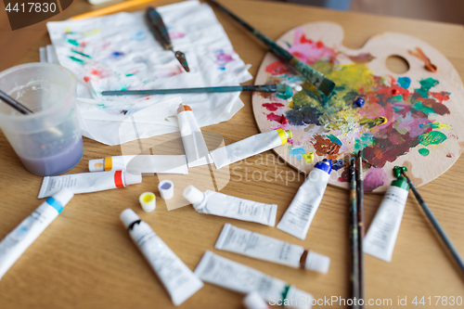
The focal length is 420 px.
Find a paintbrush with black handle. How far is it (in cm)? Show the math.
Position in the image: (360, 219)
Edges: (360, 150), (362, 306)
Size in pixels = √((362 - 360)² + (306 - 150)²) = 156 px
Real size ≈ 13.2 cm
Distance = focal length · real size / size in pixels = 420 · 13.2 / 156 = 35.5 cm
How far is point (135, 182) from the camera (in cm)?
37.7
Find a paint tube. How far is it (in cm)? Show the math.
Position in the image: (270, 250)
Edges: (219, 235), (328, 265)
Size in pixels = √((328 - 219)² + (265 - 235)²) = 113 px
Real size ≈ 9.1 cm
Distance = focal length · real size / size in pixels = 420 · 9.1 / 113 = 33.8 cm
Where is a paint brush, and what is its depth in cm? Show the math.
Position in the image: (203, 89)
Edges: (101, 93), (290, 87)
Size in pixels = √((290 - 101)² + (93 - 87)²) = 189 px
Real size ≈ 20.4 cm
Distance = focal length · real size / size in pixels = 420 · 20.4 / 189 = 45.3 cm
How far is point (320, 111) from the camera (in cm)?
43.5
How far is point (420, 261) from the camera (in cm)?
33.5
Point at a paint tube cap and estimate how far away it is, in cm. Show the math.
Position in the image: (298, 296)
Edges: (286, 295), (312, 302)
Size in pixels = √((312 - 286)² + (302 - 295)²) = 27 px
Real size ≈ 2.0 cm
Distance = focal length · real size / size in pixels = 420 · 2.0 / 27 = 31.1 cm
